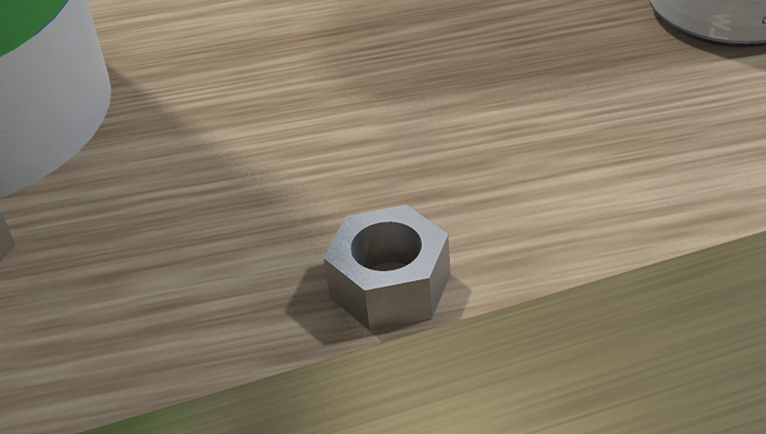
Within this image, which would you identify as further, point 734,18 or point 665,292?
point 734,18

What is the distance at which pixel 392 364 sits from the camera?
25.0cm

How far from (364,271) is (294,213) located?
0.044 metres

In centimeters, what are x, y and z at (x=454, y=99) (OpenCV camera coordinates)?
(2.0, -3.3, 33.6)

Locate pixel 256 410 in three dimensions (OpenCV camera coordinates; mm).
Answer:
(-26, 40, 243)

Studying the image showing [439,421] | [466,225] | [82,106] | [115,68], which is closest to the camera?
[439,421]

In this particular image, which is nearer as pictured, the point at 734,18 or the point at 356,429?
the point at 356,429

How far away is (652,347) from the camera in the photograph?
0.247 m

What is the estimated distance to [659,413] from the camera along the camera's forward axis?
23.5 centimetres

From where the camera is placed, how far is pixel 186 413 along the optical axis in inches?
9.61

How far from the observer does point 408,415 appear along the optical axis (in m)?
0.239

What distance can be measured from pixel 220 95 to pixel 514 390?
0.147 m

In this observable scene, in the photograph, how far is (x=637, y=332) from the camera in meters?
0.251

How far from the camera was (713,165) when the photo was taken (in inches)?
12.07

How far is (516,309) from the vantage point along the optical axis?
25.8 centimetres

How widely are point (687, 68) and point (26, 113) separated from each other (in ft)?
0.603

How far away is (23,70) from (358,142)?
9.0cm
